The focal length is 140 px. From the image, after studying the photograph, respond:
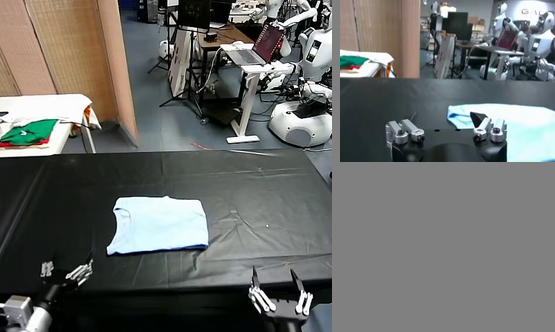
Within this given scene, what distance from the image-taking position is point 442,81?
0.672 meters

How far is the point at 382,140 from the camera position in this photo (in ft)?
1.061

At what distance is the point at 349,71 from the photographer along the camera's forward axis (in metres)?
0.678

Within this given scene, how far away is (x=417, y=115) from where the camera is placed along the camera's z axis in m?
0.424
